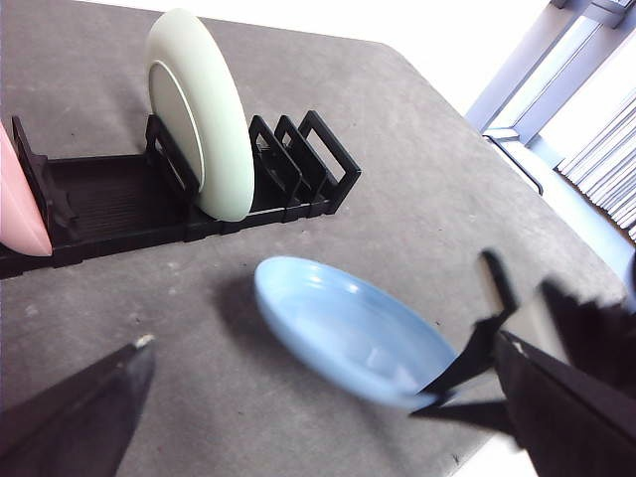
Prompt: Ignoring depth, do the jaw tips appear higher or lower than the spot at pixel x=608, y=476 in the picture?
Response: Higher

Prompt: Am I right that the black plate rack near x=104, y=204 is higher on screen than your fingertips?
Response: Yes

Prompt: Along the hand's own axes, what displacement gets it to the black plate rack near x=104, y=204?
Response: 221 mm to the left, 55 mm down, 331 mm forward

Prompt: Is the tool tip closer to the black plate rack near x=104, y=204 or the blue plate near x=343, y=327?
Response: The blue plate

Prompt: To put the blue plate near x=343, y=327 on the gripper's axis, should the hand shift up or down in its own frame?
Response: Down

